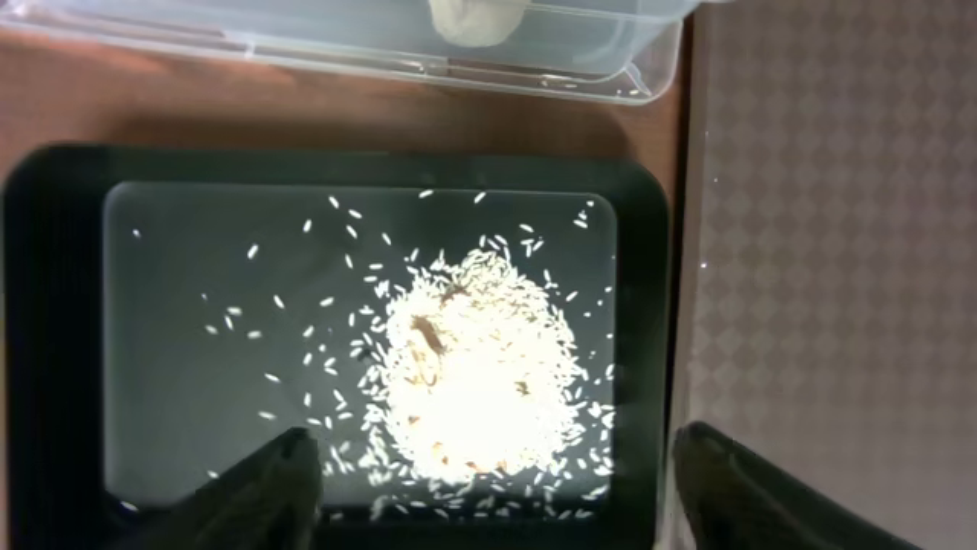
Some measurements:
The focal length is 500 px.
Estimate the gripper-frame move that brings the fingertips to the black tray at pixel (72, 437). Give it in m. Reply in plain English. You'd move 0.189 m to the left, 0.090 m down and 0.095 m forward.
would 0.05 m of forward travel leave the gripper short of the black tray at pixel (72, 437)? Yes
